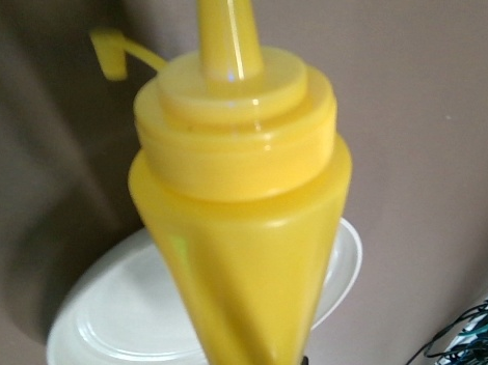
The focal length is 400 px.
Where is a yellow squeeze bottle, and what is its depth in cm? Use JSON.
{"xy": [241, 170], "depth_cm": 9.4}
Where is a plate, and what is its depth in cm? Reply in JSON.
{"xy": [122, 343], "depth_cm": 26.2}
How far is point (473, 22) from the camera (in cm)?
20.7
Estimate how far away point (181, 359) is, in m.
0.31
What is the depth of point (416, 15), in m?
0.19
